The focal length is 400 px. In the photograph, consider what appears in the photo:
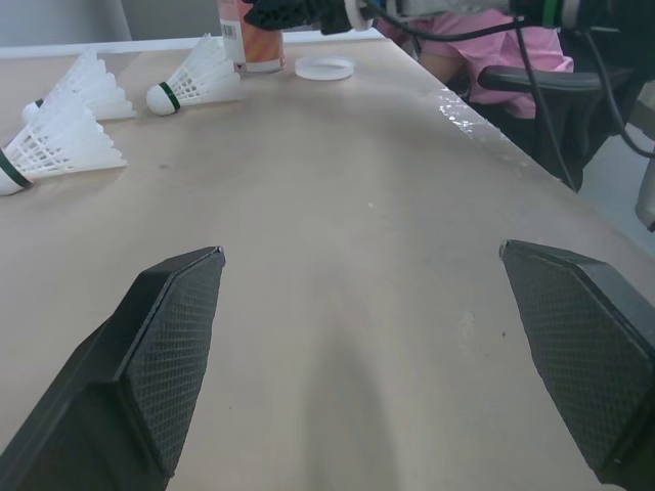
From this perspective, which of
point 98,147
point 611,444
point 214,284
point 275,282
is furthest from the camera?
point 98,147

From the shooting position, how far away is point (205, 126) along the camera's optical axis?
36.1 centimetres

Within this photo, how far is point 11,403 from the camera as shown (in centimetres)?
14.4

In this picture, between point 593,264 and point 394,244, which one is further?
point 394,244

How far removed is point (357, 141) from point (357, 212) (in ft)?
0.350

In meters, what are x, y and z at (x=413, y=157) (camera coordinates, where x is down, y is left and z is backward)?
(-0.065, -0.063, -0.301)

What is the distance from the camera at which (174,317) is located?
0.232 feet

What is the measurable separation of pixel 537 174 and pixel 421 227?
0.360 ft

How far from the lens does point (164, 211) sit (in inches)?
9.77

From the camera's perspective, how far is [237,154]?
0.312 metres

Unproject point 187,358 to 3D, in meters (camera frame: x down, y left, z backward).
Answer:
(0.022, 0.027, -0.076)

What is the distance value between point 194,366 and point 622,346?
0.245 ft

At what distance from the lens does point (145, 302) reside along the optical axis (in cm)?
6.7

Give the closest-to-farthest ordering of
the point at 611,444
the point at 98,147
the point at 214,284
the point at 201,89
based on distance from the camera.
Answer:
the point at 611,444
the point at 214,284
the point at 98,147
the point at 201,89

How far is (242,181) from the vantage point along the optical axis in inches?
10.85

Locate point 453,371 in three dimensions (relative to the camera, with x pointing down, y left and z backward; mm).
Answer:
(48, -47, -149)

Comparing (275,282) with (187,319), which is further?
(275,282)

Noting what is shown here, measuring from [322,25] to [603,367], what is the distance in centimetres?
37.5

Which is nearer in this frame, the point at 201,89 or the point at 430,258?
the point at 430,258

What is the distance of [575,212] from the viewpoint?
234mm

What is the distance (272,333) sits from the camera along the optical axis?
0.168 meters

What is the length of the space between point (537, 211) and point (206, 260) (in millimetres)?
211

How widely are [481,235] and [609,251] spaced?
0.063 m
